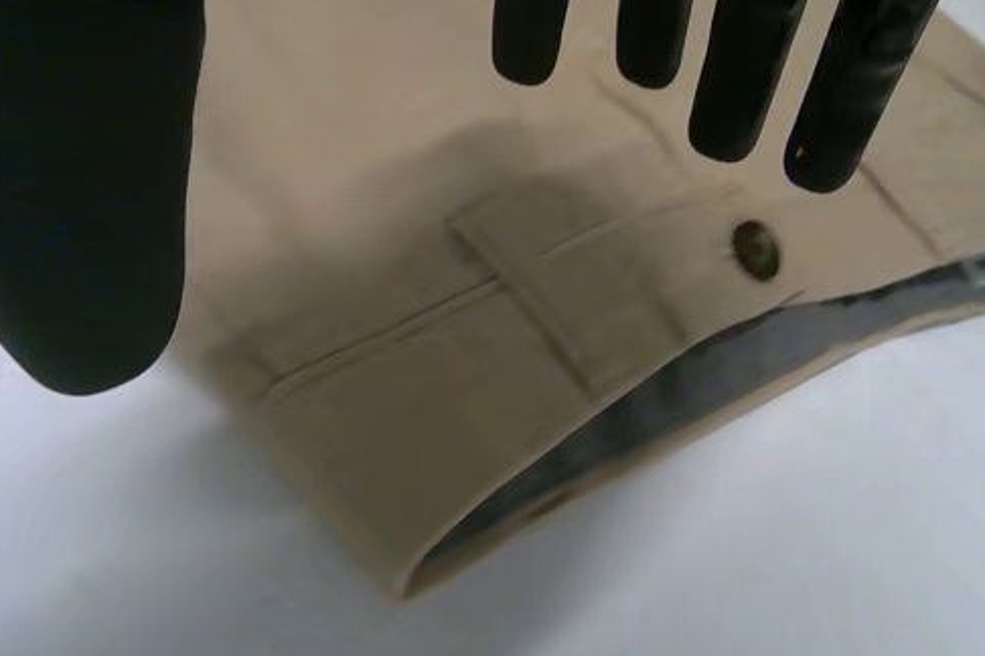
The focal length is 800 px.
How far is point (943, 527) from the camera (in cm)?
21.6
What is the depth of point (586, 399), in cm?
17.6
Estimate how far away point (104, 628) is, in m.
0.13
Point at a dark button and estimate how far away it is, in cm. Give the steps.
Pixel: (756, 254)
Endpoints: (742, 223), (770, 279)
Size in the image = √((770 − 742)² + (279 − 223)²) = 63 px
Actual size ≈ 1.8 cm
Depth = focal length × actual size / size in the image = 800 × 1.8 / 63 = 22.9 cm
